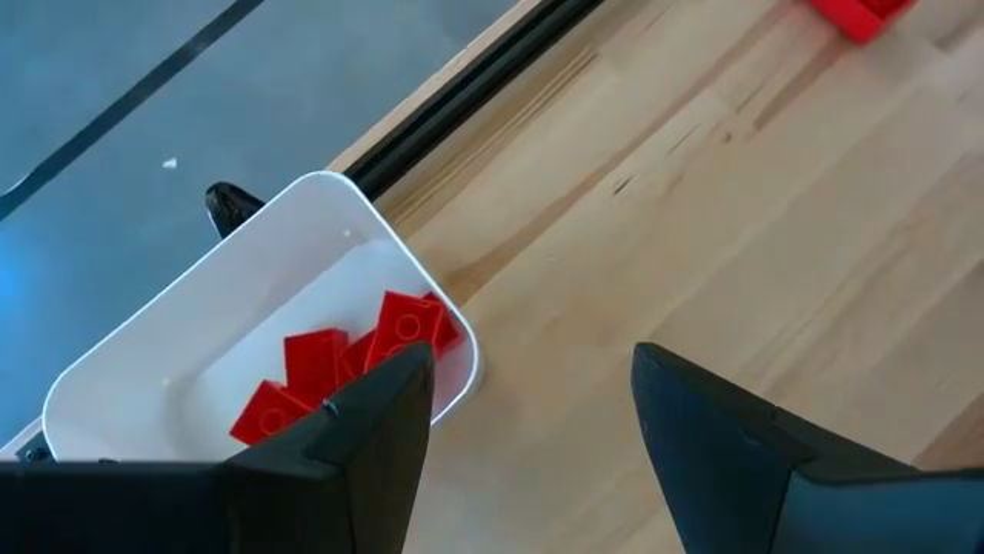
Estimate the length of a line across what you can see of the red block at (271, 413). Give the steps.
Physical size ≈ 3.2 cm
Edge pixels: (247, 444), (288, 394)
Size in pixels = √((288 - 247)² + (444 - 394)²) = 65 px
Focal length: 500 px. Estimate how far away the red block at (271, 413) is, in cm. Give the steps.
Distance from the camera = focal length · physical size / size in pixels = 500 · 3.2 / 65 = 24.6 cm
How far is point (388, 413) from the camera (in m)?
0.07
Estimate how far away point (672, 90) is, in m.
0.31
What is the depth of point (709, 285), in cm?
28.1
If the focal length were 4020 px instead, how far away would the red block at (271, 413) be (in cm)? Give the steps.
Distance from the camera = focal length · physical size / size in pixels = 4020 · 3.2 / 65 = 197.9 cm
